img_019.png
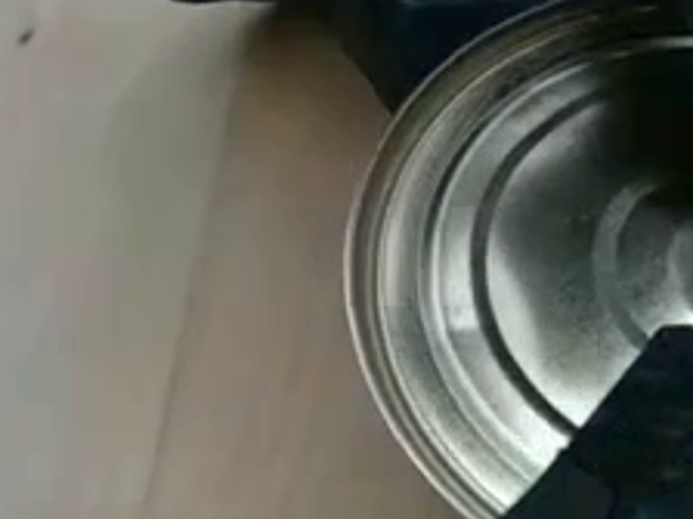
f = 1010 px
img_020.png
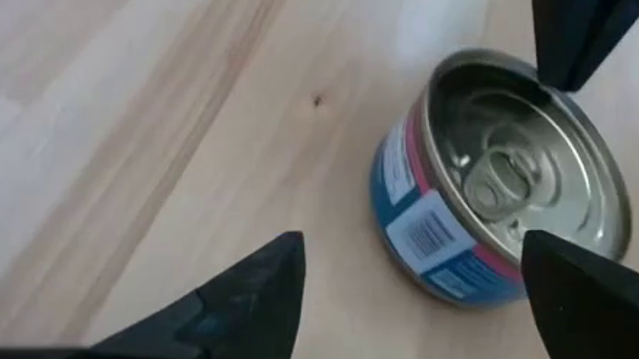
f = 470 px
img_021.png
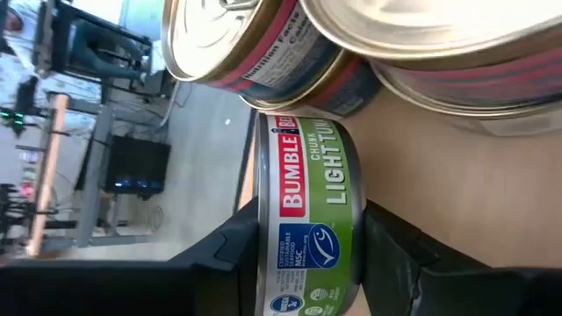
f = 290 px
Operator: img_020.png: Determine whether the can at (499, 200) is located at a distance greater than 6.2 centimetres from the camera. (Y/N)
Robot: Y
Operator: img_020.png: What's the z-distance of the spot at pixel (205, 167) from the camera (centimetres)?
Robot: The spot at pixel (205, 167) lies at roughly 16.2 centimetres from the camera.
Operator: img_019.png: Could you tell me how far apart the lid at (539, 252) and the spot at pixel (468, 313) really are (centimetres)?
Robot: Going straight from the lid at (539, 252) to the spot at pixel (468, 313) covers 1.1 centimetres.
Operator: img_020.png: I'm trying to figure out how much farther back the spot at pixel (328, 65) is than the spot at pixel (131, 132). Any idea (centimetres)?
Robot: Depth-wise, the spot at pixel (328, 65) exceeds the spot at pixel (131, 132) by 4.2 centimetres.
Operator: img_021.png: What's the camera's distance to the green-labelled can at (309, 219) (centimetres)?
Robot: The estimated depth of the green-labelled can at (309, 219) from the camera is 8.4 centimetres.
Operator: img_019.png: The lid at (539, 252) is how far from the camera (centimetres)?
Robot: Relative to the camera, the lid at (539, 252) sits at a depth of 11.6 centimetres.
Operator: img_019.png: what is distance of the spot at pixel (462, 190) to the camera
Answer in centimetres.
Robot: From the lens, the spot at pixel (462, 190) is about 12.0 centimetres away.
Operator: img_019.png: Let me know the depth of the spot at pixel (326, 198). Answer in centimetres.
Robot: The spot at pixel (326, 198) lies at roughly 15.6 centimetres from the camera.
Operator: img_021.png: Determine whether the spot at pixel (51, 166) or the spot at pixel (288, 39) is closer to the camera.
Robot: The spot at pixel (51, 166) and the spot at pixel (288, 39) differ in depth, and the closer of them is the spot at pixel (288, 39).
